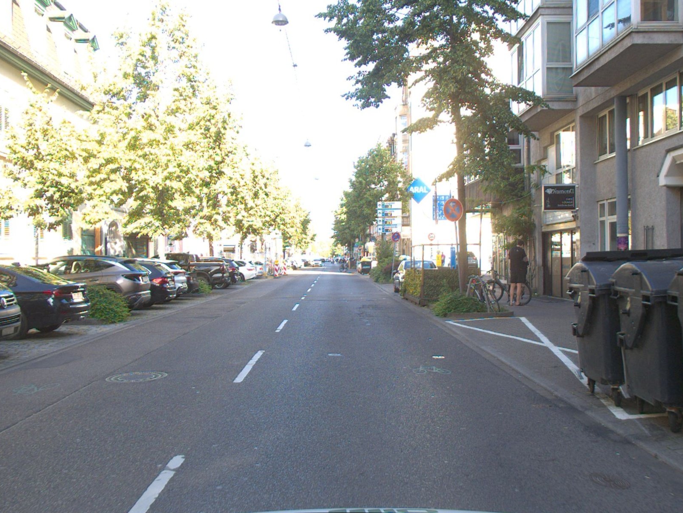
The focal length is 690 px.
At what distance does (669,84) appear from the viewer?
54.8 feet

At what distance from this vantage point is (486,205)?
26.1 m

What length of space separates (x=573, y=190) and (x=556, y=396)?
14.3 meters

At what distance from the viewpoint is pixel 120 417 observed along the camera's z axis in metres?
6.68

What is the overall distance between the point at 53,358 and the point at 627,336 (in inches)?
350

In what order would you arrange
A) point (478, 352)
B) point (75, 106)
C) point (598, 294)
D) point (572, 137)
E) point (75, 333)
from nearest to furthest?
point (598, 294), point (478, 352), point (75, 333), point (572, 137), point (75, 106)

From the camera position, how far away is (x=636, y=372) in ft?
21.9

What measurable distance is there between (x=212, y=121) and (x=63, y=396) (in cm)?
2223

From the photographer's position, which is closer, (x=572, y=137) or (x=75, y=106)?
(x=572, y=137)

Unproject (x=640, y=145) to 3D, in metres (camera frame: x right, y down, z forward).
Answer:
(7.91, -2.80, 18.15)

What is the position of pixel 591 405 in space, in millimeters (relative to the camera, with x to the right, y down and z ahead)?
(2628, 1493, 7252)

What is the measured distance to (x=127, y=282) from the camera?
19000 mm

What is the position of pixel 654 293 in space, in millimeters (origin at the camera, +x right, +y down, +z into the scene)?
(2722, 302, 5981)

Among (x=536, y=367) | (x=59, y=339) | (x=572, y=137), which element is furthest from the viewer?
(x=572, y=137)

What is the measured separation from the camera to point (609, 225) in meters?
20.5

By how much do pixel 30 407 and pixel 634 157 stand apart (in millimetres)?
16116

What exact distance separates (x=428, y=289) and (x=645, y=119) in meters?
7.77

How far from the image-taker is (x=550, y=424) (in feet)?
21.3

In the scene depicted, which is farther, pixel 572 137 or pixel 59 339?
pixel 572 137

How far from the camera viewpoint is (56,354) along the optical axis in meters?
12.0

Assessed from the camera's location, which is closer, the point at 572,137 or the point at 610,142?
the point at 610,142

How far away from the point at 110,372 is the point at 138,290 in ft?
32.7

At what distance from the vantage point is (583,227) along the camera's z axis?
20.9m
